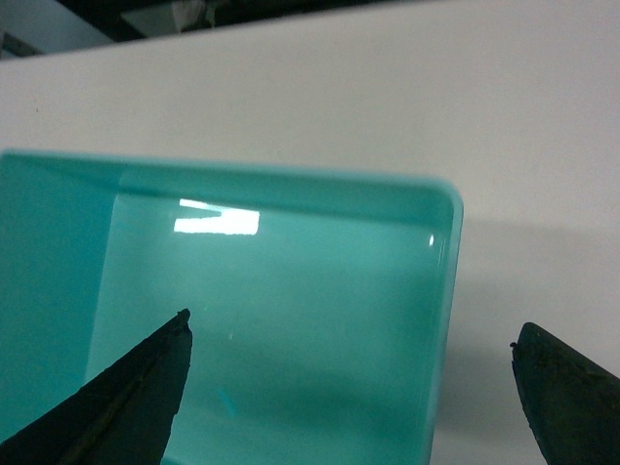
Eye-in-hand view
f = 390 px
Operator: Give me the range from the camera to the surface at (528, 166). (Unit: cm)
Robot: Approximately 24.7 centimetres.
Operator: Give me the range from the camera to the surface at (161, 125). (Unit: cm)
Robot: Approximately 36.7 centimetres.
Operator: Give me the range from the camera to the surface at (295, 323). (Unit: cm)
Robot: Approximately 29.4 centimetres.
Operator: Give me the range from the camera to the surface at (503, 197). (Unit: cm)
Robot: Approximately 25.0 centimetres.
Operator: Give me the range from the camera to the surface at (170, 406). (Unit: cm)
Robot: Approximately 8.8 centimetres.
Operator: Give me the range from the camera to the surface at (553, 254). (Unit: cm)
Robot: Approximately 23.6 centimetres.
